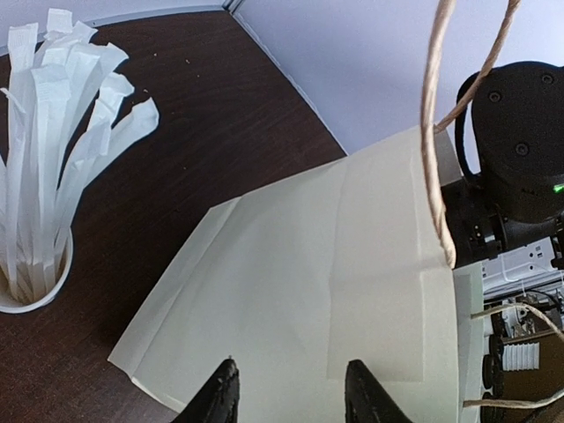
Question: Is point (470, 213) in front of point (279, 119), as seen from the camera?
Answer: yes

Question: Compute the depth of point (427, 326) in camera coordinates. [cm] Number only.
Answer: 9.6

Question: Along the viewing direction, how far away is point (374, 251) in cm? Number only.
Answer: 13.6

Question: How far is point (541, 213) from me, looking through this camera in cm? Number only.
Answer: 10.5

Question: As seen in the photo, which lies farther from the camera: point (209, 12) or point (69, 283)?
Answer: point (209, 12)

